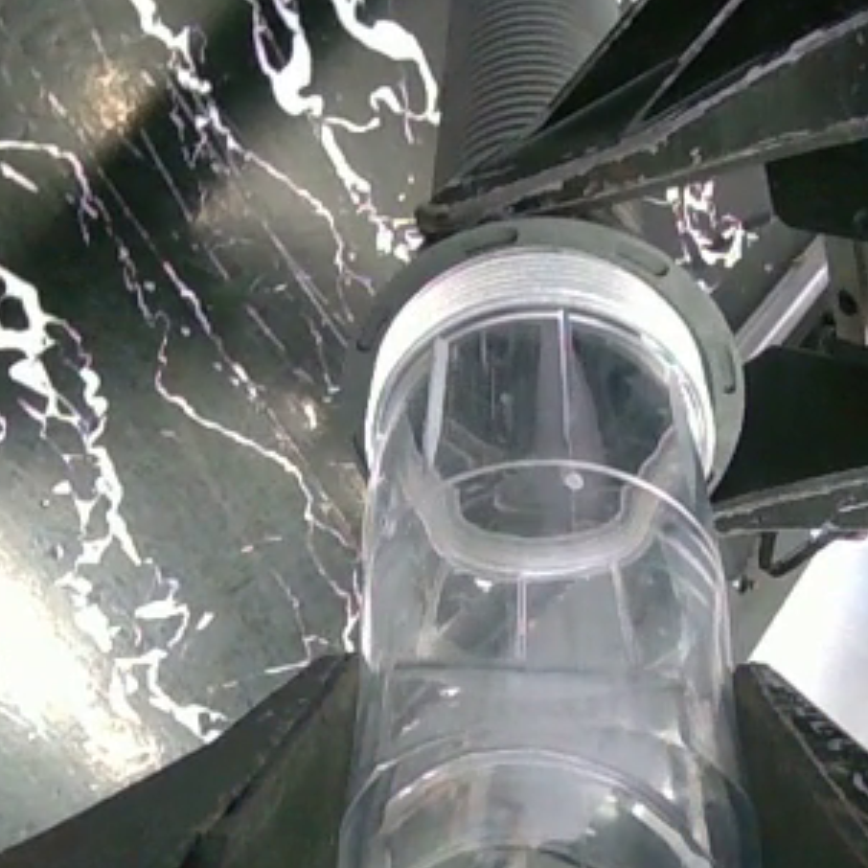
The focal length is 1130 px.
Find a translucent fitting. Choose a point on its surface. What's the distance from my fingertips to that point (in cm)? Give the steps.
Where the fingertips would meet: at (541, 679), depth ≈ 14.9 cm
Translucent fitting: at (547, 837), depth ≈ 10.9 cm
Ahead = object depth - fingertip depth = 10.9 - 14.9 = -4.0 cm
Right of the fingertips ≈ 0.1 cm
Down from the fingertips ≈ 1.0 cm
Distance = √(ahead² + right² + down²) = √((-4.0)² + 0.1² + 1.0²) = 4.1 cm
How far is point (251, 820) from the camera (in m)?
0.088
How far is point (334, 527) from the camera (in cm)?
39.2
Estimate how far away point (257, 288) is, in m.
0.364
